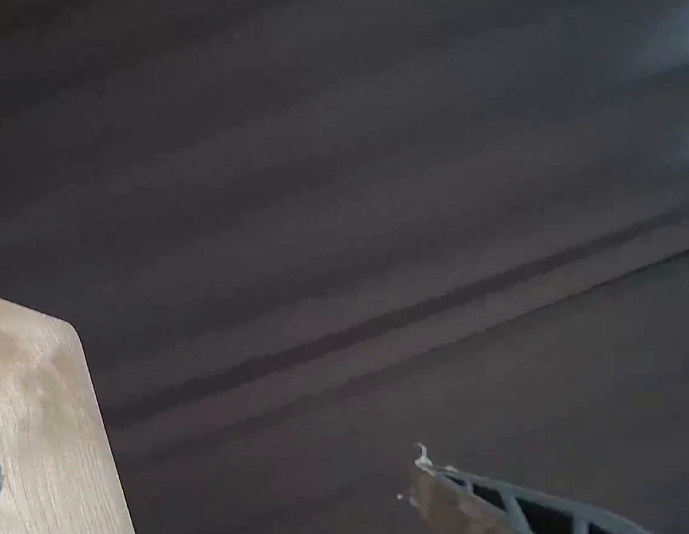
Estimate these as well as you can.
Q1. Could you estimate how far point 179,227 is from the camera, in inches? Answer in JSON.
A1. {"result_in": 43.9}

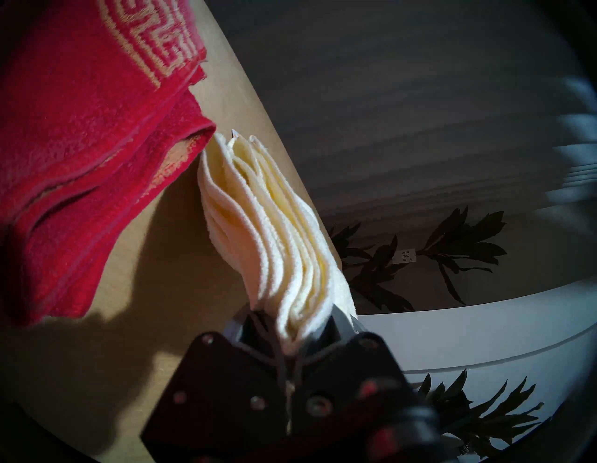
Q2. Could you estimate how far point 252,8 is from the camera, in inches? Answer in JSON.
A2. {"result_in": 23.1}

